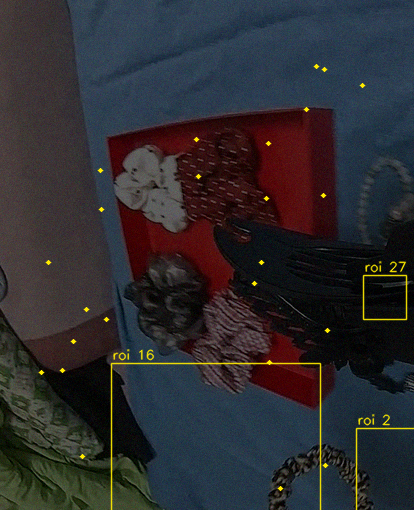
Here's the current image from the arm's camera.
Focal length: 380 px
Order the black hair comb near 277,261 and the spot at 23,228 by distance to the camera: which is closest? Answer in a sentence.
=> The black hair comb near 277,261 is nearer the lens.
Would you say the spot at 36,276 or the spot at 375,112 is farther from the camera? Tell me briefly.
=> The spot at 36,276, by depth.
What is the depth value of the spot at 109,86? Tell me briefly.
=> Around 399 mm.
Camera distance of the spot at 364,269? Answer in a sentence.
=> That's 102 mm.
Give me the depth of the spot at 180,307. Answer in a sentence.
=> It's about 360 mm away.
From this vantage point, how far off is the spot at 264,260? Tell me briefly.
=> Estimated at 143 mm.
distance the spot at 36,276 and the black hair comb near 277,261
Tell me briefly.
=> roughly 465 mm
